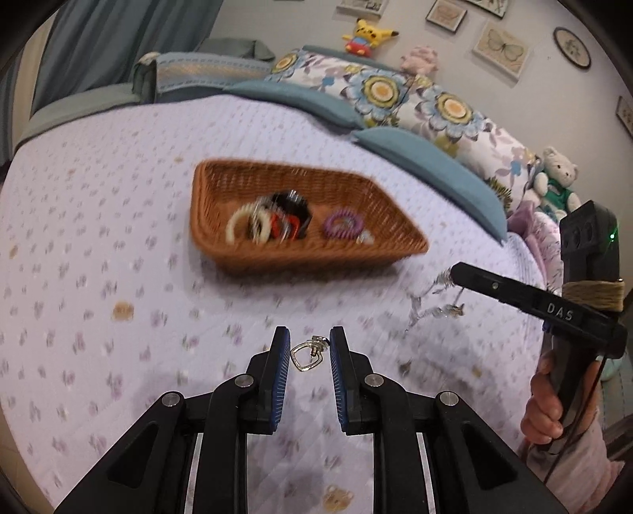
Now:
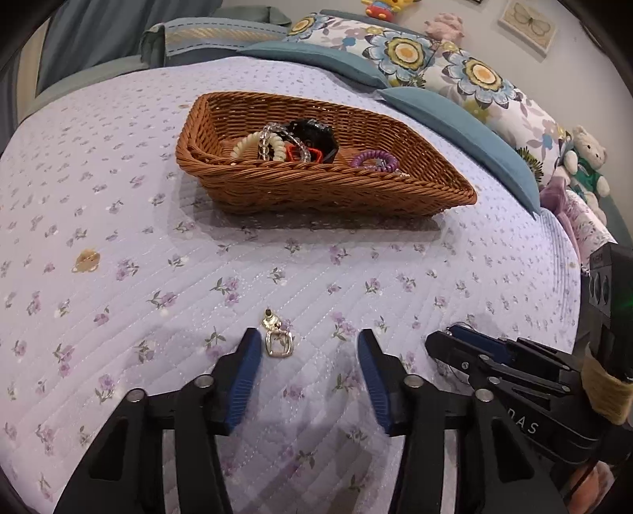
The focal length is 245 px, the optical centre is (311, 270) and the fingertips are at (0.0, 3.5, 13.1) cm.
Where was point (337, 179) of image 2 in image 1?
[310, 255]
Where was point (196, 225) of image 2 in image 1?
[205, 284]
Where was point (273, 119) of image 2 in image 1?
[259, 186]
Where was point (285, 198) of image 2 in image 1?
[270, 266]
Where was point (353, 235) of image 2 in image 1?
[323, 288]
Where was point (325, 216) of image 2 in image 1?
[301, 274]
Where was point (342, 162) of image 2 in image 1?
[315, 230]
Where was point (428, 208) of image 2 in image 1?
[387, 260]
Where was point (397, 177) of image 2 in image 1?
[358, 243]
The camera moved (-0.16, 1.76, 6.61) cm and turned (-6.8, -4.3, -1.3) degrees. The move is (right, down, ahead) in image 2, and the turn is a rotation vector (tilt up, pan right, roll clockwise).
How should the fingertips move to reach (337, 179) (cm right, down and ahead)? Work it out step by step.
Match in image 1: (310, 255)
Lens distortion: too large to triangulate
Depth by eye ≈ 14.5 cm
Right of the camera ≈ 1.6 cm
Down from the camera ≈ -5.7 cm
Offset = (right, down, depth) - fingertips = (1.6, -5.7, 14.5) - (0.0, 3.5, 13.1) = (1.6, -9.2, 1.4) cm
Would the fingertips close on that exact spot? no
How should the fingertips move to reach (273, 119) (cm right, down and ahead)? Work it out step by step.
Match in image 1: (259, 186)
Lens distortion: too large to triangulate
Depth by eye ≈ 25.2 cm
Right of the camera ≈ -4.5 cm
Down from the camera ≈ -18.3 cm
Offset = (right, down, depth) - fingertips = (-4.5, -18.3, 25.2) - (0.0, 3.5, 13.1) = (-4.5, -21.8, 12.1) cm
Would the fingertips close on that exact spot? no
